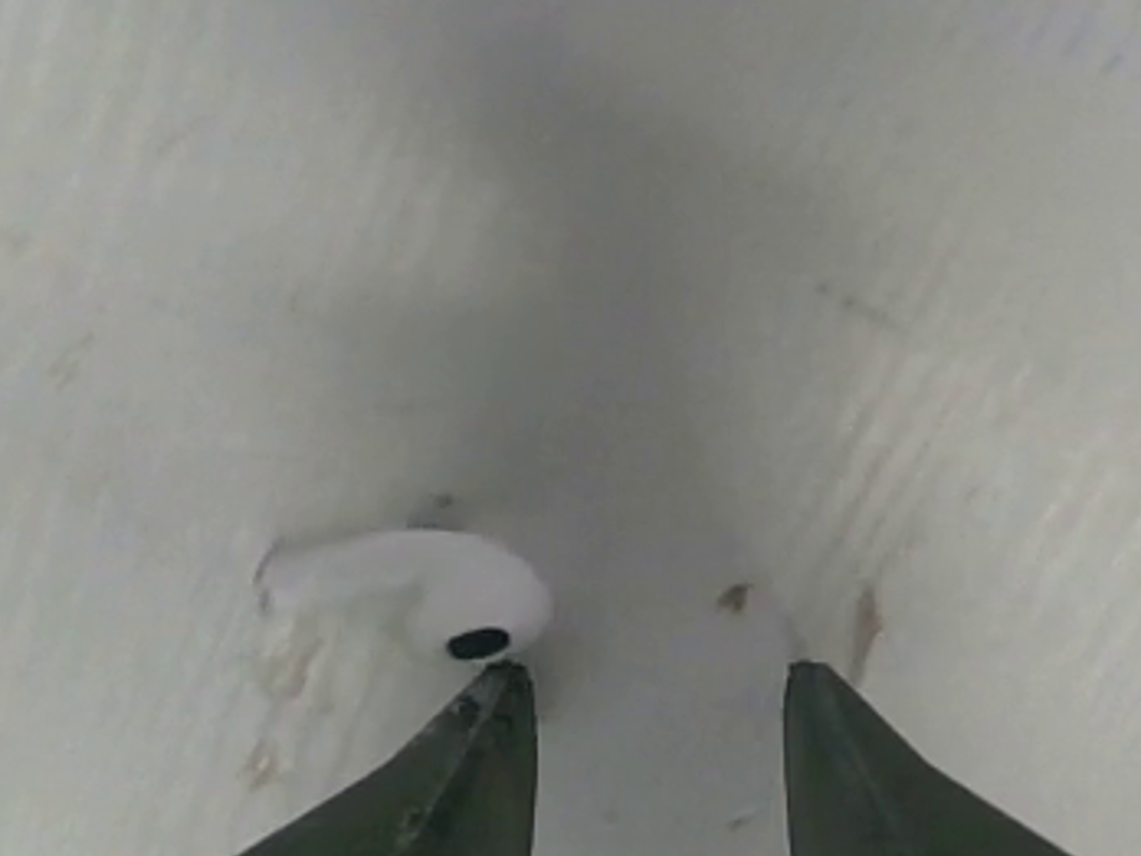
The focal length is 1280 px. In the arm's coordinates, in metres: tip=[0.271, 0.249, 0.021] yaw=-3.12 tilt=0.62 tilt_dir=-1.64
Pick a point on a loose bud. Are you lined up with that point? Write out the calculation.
Loose bud: pixel (424, 595)
Where the gripper would land if lowered vertically: (660, 679)
Error right in the image ≈ -0.027 m
Error up in the image ≈ 0.011 m
Image right, in the arm's axes = (cos(yaw), sin(yaw)) = (cos(-3.12), sin(-3.12)) = (-1.000, -0.022)
Image up, in the arm's axes = (-sin(yaw), cos(yaw)) = (0.022, -1.000)
Move = error right × image right + error up × image up = -0.027 × (-1.000, -0.022) + 0.011 × (0.022, -1.000) = (0.027, -0.010) m
Target = tip + move = (0.271, 0.249) + (0.027, -0.010) = (0.298, 0.239) m
Length of the move = √(0.027² + (-0.010)²) = 0.029 m
Lined up (within 0.02 m)? 0.029 ≥ 0.02, so no
